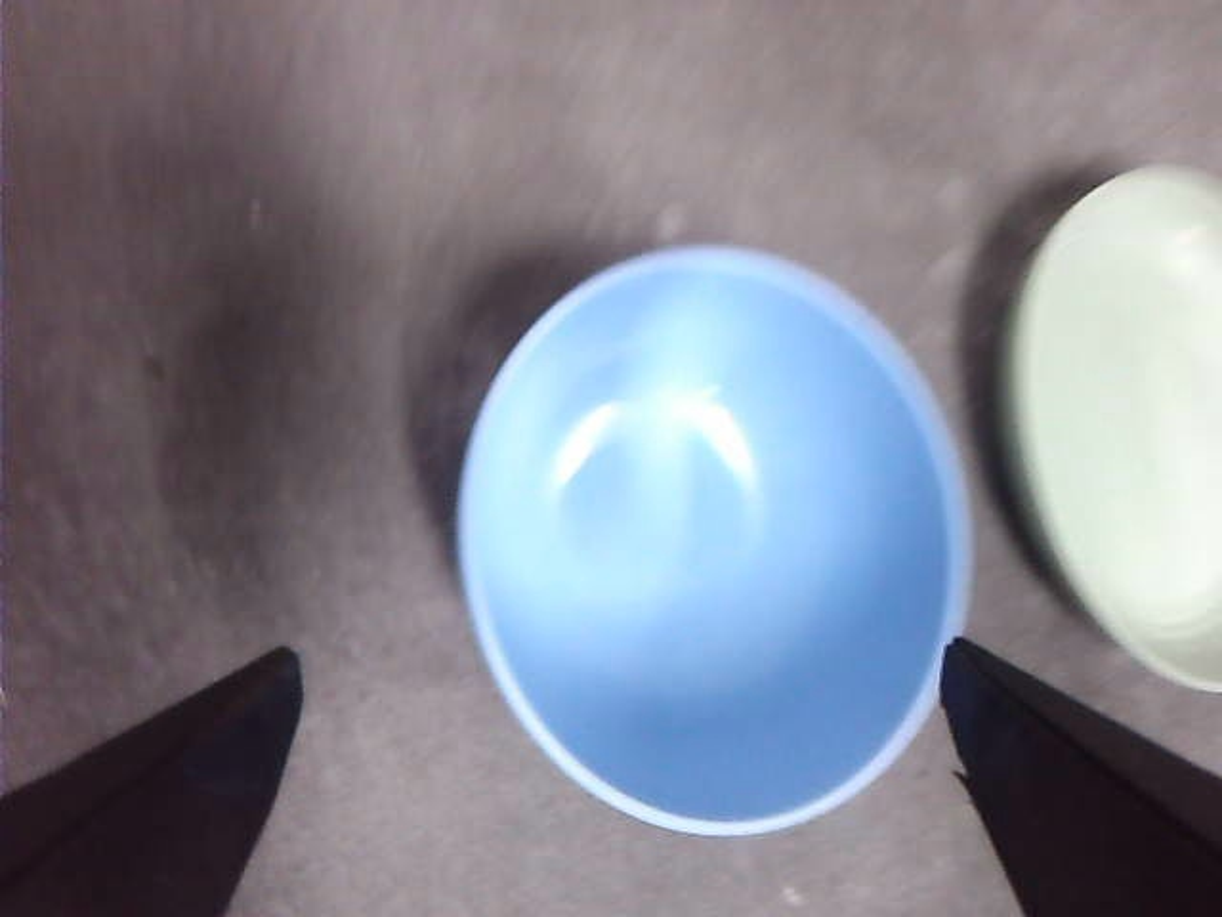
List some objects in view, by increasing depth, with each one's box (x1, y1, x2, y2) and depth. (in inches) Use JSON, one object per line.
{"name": "blue bowl", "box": [458, 248, 970, 835], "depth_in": 10.3}
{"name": "pale green bowl", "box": [1008, 166, 1222, 692], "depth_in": 13.5}

